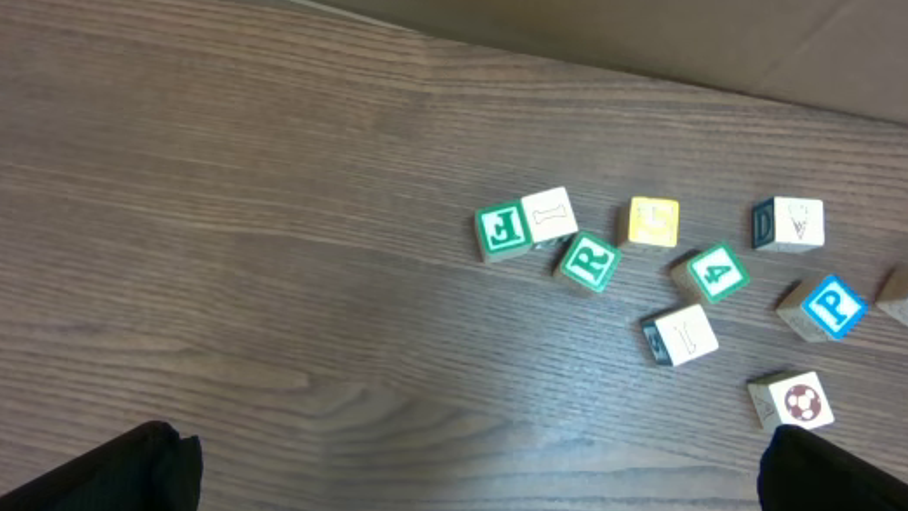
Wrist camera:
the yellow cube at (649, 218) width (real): 3.5 centimeters.
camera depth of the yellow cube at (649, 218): 35.6 centimeters.
